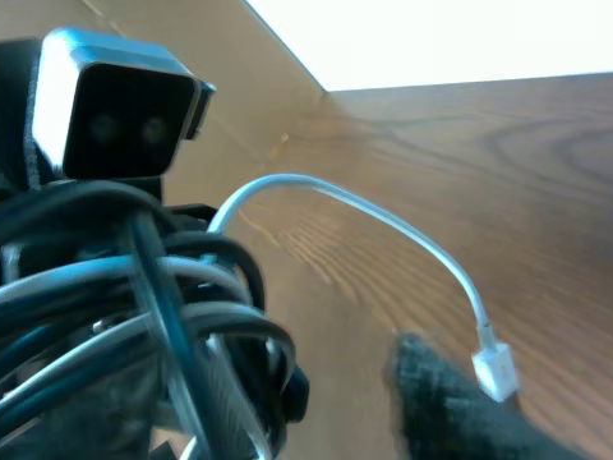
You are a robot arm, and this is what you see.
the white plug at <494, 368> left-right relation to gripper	right
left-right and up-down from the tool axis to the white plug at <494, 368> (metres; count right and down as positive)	[0.179, 0.163]
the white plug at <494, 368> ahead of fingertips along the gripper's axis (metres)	0.178
